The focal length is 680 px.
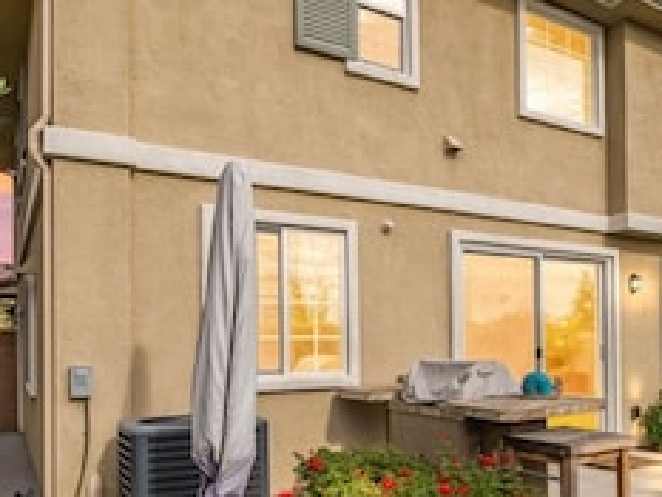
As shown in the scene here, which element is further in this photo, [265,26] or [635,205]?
[635,205]

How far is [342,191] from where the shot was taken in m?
7.81

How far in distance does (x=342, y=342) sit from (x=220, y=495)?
3.18 meters

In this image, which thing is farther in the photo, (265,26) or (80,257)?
(265,26)

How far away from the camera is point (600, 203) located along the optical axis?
9851 millimetres

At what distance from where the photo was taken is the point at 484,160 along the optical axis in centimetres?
891

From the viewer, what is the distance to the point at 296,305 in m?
7.54

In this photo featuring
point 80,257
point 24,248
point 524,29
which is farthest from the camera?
point 24,248

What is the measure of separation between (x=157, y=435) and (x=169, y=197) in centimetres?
248

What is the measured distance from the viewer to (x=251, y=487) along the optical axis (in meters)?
5.72

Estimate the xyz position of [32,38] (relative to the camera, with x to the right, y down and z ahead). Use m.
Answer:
(-3.62, -2.54, 9.66)

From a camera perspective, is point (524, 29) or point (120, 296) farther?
point (524, 29)

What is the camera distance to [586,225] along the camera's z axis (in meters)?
9.60

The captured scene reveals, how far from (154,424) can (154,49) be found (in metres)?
3.65

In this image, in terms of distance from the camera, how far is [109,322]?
6.56 meters

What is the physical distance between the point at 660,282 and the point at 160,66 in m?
7.98

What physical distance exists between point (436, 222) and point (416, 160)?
0.79 metres

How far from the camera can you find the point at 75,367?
251 inches

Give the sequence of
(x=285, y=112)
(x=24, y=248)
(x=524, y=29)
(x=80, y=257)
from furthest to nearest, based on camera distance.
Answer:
(x=24, y=248)
(x=524, y=29)
(x=285, y=112)
(x=80, y=257)

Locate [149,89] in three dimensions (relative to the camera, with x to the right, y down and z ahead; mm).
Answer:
(-1663, -1466, 7152)

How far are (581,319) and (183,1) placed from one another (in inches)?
258

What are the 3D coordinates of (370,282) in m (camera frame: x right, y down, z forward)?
(0.52, 0.44, 7.89)

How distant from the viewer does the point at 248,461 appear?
4.77 m
